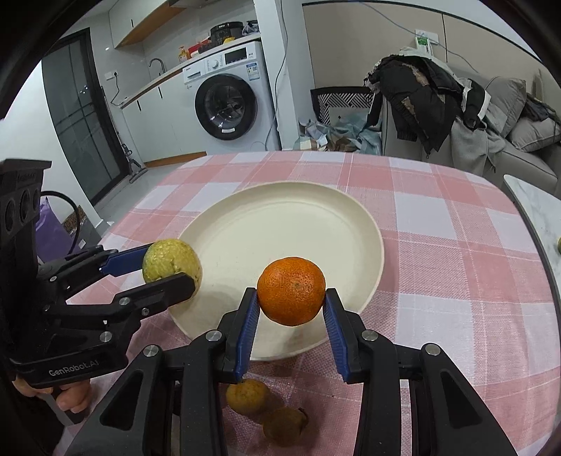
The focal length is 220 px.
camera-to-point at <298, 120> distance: 114 cm
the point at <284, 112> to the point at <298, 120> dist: 11 cm
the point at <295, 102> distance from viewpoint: 105 cm
